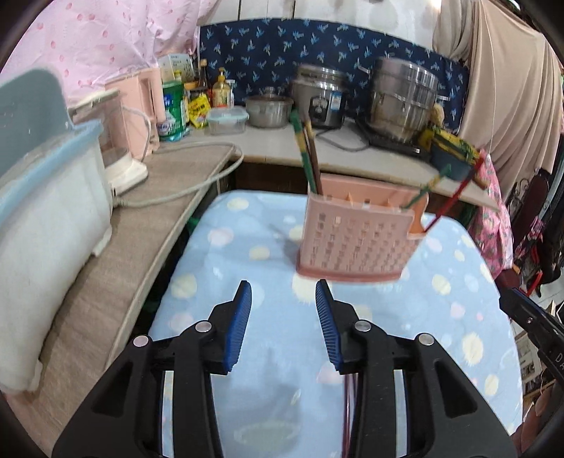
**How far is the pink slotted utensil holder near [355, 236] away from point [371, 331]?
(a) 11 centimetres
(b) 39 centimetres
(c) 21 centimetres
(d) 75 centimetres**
c

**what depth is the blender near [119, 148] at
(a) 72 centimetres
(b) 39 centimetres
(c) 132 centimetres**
b

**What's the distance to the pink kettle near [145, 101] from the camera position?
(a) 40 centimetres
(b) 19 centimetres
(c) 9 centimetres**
a

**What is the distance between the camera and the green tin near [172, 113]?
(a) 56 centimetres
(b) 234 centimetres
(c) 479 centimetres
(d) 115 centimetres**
a

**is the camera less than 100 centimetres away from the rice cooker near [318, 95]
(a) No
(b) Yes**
b

